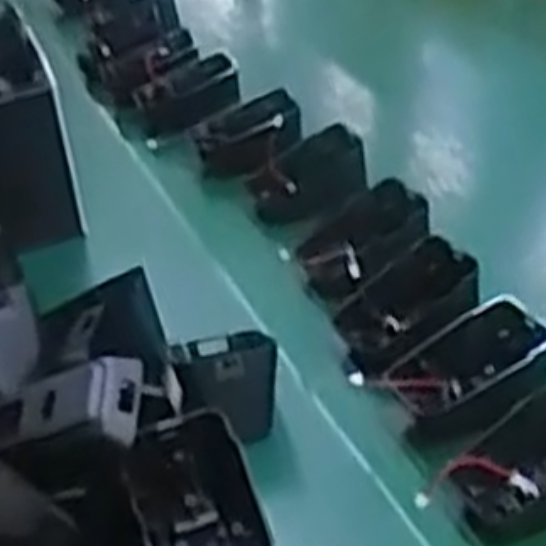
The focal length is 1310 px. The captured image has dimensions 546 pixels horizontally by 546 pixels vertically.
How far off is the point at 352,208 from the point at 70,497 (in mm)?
285

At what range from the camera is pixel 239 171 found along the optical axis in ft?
2.61

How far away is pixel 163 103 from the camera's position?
87.9 centimetres

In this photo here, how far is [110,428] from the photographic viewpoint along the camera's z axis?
18.29 inches

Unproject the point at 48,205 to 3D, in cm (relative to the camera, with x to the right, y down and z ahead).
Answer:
(-12.2, -3.7, 72.9)

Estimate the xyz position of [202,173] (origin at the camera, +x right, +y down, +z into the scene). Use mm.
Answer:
(-43, -61, 810)

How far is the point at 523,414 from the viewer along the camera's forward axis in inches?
20.41

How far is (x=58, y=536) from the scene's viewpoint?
43.4 cm

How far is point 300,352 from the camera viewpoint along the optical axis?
66.6cm

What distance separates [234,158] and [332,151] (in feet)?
0.24

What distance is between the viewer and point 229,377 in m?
0.55

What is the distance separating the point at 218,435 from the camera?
0.51 meters

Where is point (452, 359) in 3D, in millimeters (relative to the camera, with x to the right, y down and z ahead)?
(79, 38, 572)

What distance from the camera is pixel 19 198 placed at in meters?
0.72

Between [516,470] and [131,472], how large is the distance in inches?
5.90

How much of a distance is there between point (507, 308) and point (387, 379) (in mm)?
66
